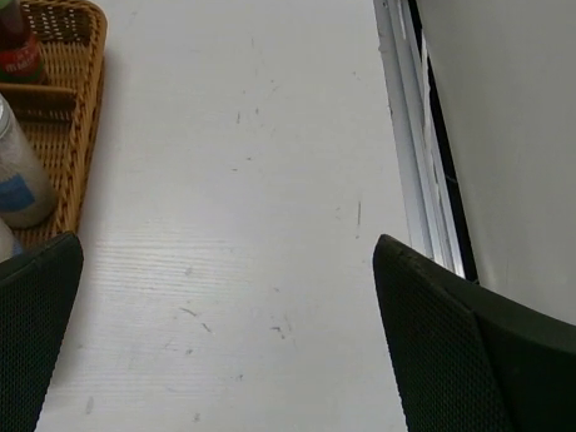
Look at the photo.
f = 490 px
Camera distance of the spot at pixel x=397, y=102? 0.634 m or so.
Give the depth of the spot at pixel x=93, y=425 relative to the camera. 0.406 m, roughly.
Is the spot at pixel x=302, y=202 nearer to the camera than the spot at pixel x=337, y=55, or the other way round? I'd say the spot at pixel x=302, y=202.
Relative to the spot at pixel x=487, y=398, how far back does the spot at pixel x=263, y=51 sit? The gap is 0.525 m.
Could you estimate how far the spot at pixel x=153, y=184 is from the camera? The spot at pixel x=153, y=184 sits about 0.506 m away.
